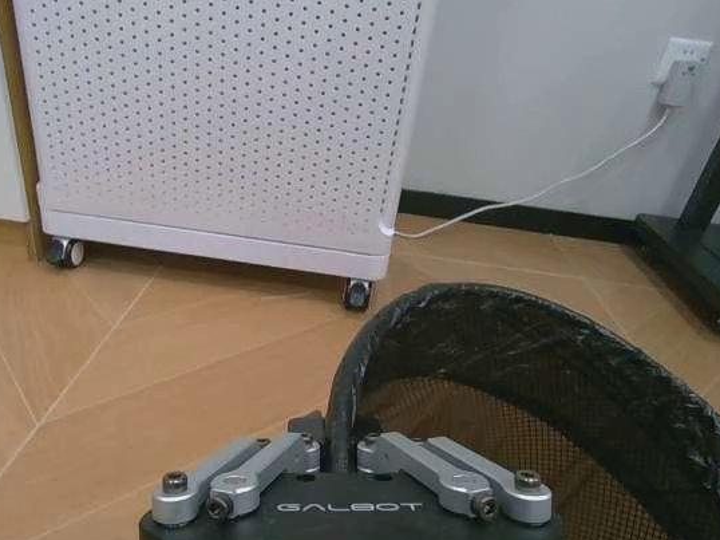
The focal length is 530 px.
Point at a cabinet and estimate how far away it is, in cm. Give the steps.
Pixel: (224, 111)
Edges: (35, 142), (408, 142)
Size in the image = 408 - 35 = 373 px
True size ≈ 54.2 cm
Depth = focal length · true size / size in the image = 530 · 54.2 / 373 = 77.0 cm
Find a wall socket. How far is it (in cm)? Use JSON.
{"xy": [680, 66], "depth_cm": 102.8}
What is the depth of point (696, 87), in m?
1.068
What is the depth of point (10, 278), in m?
0.820
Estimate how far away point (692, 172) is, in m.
1.153
